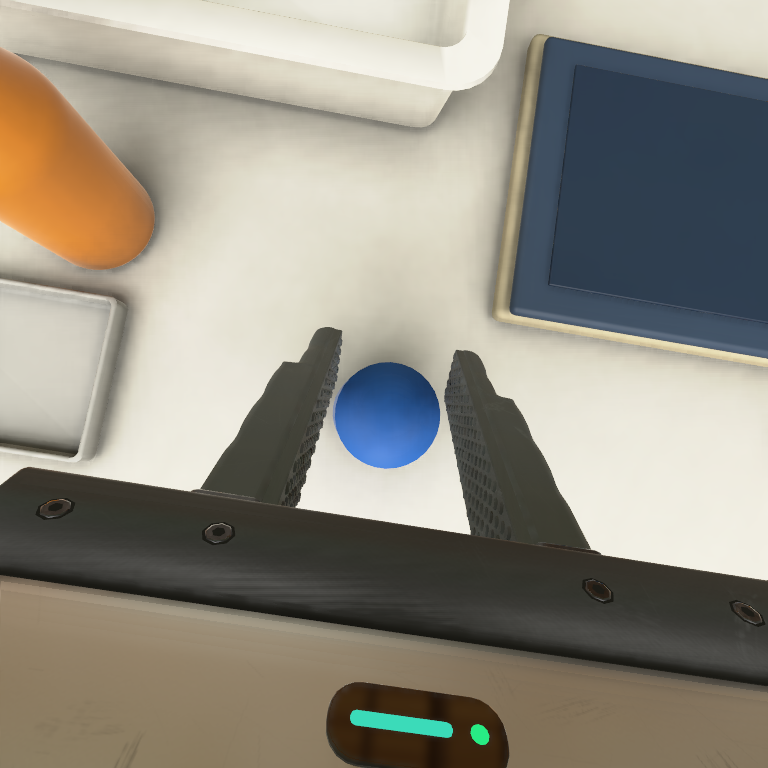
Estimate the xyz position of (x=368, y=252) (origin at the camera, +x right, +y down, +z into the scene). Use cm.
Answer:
(-0.9, -7.8, 27.9)

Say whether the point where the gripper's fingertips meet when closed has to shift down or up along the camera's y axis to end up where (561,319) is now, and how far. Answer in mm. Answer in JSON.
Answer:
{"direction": "up", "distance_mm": 26}

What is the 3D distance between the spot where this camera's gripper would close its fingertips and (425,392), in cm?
1.9

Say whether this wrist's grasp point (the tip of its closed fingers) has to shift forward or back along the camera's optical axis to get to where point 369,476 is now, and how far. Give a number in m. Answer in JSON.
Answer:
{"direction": "forward", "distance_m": 0.057}

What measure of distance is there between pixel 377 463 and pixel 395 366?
44 mm

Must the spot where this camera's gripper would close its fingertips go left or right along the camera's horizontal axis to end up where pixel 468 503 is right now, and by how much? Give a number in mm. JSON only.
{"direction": "right", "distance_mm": 20}

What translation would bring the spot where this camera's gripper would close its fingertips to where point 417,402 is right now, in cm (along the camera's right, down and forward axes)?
(1.0, 1.7, -0.2)

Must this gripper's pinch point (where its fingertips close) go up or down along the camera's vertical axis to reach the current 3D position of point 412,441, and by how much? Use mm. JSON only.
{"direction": "down", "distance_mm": 34}

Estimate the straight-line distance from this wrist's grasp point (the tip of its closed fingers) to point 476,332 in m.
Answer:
0.09

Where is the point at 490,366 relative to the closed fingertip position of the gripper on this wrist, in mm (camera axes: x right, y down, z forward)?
(58, -2, 68)

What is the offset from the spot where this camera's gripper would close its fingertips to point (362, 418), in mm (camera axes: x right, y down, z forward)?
(-14, 24, -5)

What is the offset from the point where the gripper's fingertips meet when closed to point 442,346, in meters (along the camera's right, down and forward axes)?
(0.030, -0.013, 0.067)

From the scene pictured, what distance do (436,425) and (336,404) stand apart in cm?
4.6

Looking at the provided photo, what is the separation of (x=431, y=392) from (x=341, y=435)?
4.5 centimetres

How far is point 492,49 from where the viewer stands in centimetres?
22.0

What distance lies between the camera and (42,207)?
0.20 metres

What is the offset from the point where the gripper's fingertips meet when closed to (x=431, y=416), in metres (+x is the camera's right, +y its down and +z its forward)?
(0.017, 0.023, 0.002)

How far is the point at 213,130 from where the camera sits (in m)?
0.28

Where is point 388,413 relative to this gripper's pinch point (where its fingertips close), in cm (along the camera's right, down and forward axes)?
(-0.3, 2.2, -0.4)

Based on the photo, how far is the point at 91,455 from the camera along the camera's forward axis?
0.25 m
